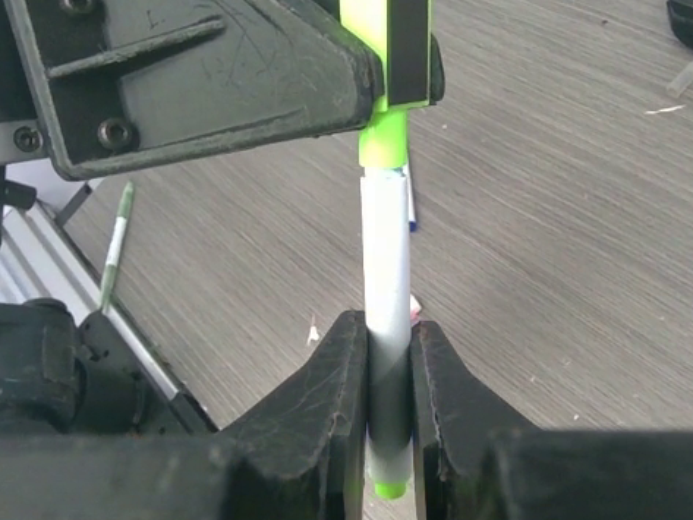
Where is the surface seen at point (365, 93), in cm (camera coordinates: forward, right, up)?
(10.6, 0.3, 2.8)

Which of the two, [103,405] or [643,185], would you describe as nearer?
[643,185]

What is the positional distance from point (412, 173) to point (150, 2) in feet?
1.191

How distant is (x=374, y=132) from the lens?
11.5 cm

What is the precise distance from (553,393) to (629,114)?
19.8 centimetres

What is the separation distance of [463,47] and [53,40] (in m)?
0.419

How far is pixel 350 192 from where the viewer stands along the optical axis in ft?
1.666

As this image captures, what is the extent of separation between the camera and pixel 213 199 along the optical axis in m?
0.579

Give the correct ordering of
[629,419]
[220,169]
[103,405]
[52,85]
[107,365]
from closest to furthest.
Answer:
[52,85] → [629,419] → [103,405] → [107,365] → [220,169]

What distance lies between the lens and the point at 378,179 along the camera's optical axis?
0.117m

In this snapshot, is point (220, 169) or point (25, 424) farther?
point (220, 169)

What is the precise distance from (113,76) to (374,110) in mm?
70

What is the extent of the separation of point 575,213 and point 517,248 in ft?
0.146

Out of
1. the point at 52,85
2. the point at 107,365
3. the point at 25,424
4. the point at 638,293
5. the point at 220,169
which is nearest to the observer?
the point at 52,85

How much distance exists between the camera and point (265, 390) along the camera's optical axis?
0.477m

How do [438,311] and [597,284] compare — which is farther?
[438,311]

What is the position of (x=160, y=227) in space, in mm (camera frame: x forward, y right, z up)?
(597, -169, 30)

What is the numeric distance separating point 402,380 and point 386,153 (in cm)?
4.5

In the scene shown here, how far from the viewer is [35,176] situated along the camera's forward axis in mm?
717

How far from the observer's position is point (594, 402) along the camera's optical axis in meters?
0.363

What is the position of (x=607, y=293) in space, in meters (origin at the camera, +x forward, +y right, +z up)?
(0.382, 0.163, -0.021)

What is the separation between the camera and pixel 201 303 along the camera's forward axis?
1.767 feet

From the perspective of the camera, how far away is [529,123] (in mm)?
453
